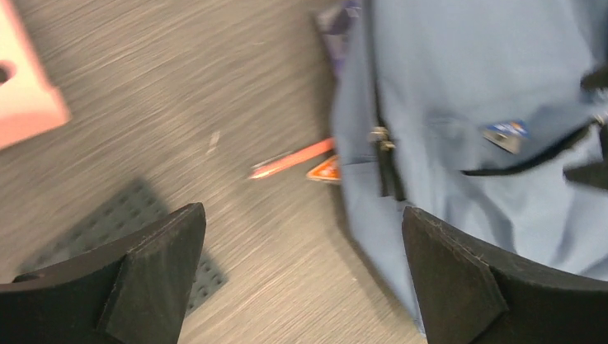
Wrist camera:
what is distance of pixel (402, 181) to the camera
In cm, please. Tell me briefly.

From the viewpoint of this photo, pixel (402, 181) is 31.0 centimetres away.

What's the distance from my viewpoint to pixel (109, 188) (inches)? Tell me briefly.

In camera coordinates, pixel (109, 188) has a depth of 13.0 inches.

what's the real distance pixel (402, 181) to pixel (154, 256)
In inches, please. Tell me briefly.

The distance from pixel (402, 181) to pixel (154, 256) is 9.7 inches.

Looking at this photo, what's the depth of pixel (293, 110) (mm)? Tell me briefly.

Seen from the camera, pixel (293, 110) lies at a depth of 374 millimetres.

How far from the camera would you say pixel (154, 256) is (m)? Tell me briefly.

The distance between the lens and pixel (154, 256) is 0.102 metres.

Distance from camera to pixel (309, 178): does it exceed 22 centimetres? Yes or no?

yes

